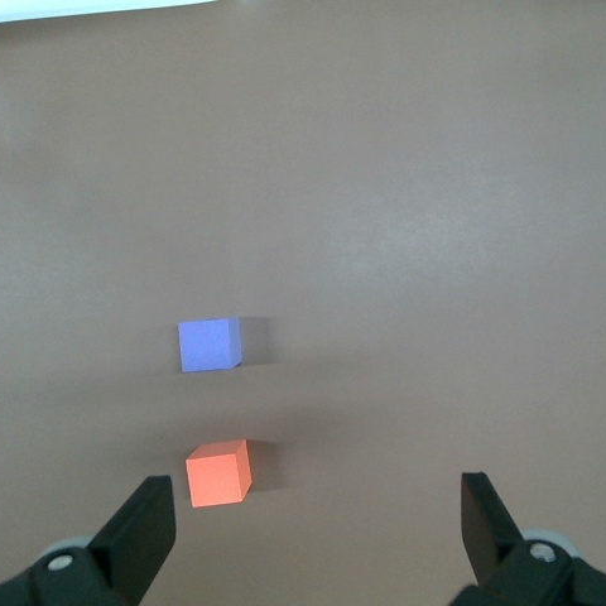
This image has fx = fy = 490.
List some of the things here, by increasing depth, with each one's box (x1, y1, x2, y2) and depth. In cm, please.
- blue cube: [178, 317, 242, 372]; 58.0 cm
- orange cube: [186, 439, 251, 508]; 59.2 cm

